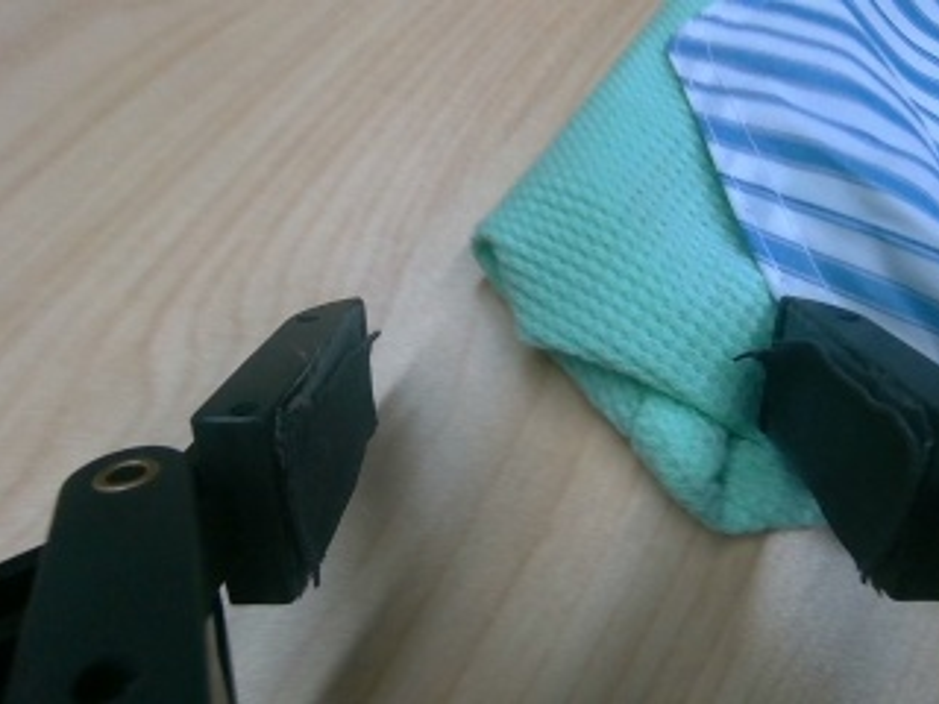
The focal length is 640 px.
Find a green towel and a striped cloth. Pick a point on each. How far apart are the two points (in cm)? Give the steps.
Green towel: pixel (623, 280), depth: about 9.5 cm
Striped cloth: pixel (934, 162), depth: about 11.3 cm
Gap across the image: about 6.3 cm
Depth gap = 11.3 - 9.5 = 1.8 cm
Total distance = sqrt(gap across the image^2 + depth gap^2) = sqrt(6.3^2 + 1.8^2) = 6.6 cm
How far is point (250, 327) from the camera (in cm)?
11.4
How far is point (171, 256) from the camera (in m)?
0.120
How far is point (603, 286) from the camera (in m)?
0.095
